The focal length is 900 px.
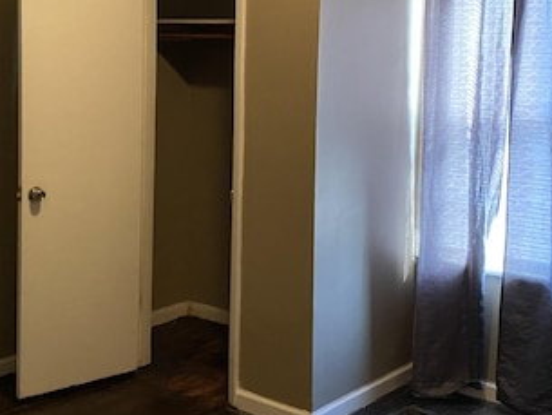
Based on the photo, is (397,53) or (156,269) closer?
(397,53)

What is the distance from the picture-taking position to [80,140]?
381 centimetres

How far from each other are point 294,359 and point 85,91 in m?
1.41

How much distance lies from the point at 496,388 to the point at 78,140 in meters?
2.07

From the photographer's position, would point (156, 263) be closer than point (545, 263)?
No

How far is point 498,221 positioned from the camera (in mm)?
3846

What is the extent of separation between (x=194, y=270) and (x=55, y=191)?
1.43 metres

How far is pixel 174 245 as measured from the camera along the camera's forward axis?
4.98 metres

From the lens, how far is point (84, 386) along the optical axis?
4.04 meters

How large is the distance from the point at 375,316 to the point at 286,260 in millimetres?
550

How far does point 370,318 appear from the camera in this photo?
3.89 meters

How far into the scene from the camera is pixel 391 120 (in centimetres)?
385

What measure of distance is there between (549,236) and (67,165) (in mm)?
2000

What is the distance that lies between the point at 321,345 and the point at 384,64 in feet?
3.87

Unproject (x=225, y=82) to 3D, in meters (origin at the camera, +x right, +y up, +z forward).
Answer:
(-0.28, 0.68, 4.86)

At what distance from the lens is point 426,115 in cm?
391

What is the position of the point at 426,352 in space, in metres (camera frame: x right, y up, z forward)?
(0.65, -0.62, 4.00)

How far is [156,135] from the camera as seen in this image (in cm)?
479

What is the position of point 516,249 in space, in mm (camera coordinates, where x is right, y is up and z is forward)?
(989, -168, 3758)

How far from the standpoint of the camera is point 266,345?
3.73 metres

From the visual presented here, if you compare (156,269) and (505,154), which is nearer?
(505,154)
